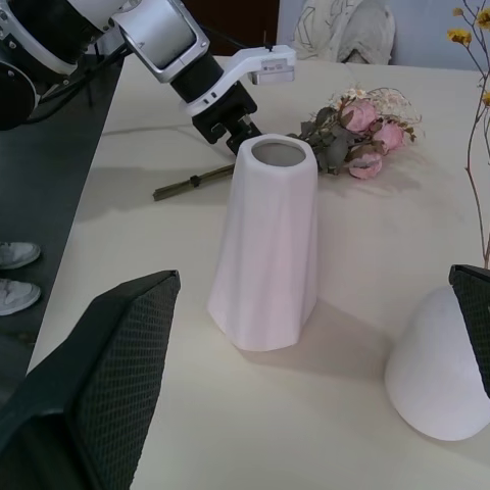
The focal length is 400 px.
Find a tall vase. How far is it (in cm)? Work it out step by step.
Pixel: (263, 295)
Edges: (223, 235), (317, 253)
Span in the image = √((317 − 223)² + (253 − 235)²) = 96 px
Physical span ≈ 6.2 cm
Depth = focal length × physical span ÷ span in the image = 400 × 6.2 ÷ 96 = 25.8 cm
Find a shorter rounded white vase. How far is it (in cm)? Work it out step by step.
Pixel: (433, 382)
Edges: (412, 317), (454, 440)
Span in the image = √((454 − 412)² + (440 − 317)²) = 130 px
Physical span ≈ 8.5 cm
Depth = focal length × physical span ÷ span in the image = 400 × 8.5 ÷ 130 = 26.2 cm
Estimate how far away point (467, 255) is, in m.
0.412
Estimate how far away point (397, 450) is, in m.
0.254
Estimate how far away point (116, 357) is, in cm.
6.6
